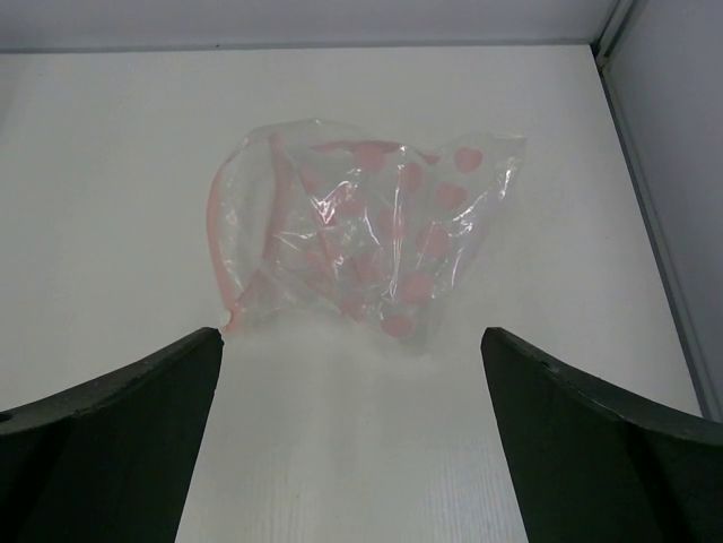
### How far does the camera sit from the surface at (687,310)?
0.444 metres

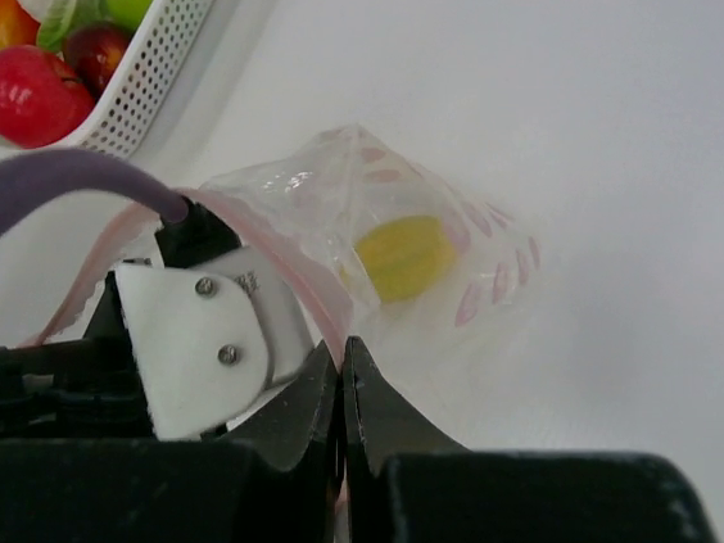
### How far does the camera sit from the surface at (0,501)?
0.031 metres

